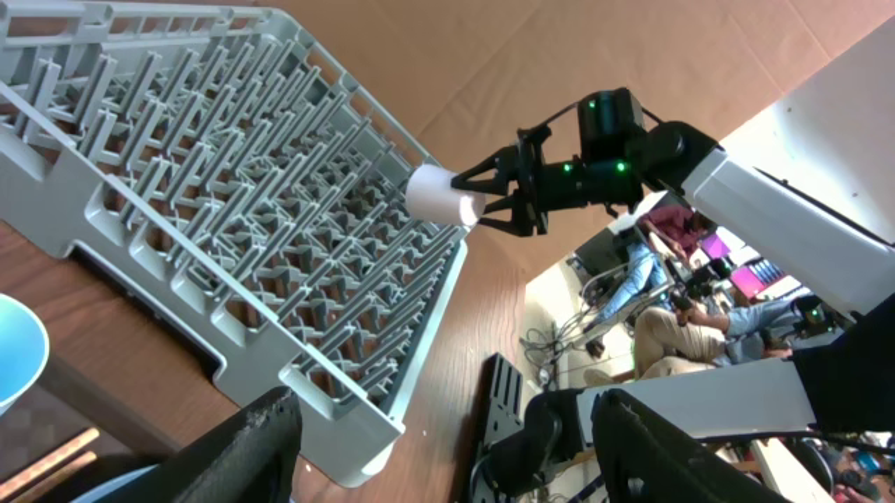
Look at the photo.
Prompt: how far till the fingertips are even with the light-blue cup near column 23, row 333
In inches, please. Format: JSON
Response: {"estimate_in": 5.2}

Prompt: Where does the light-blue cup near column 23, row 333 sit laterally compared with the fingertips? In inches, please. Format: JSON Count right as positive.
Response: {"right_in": -9.3}

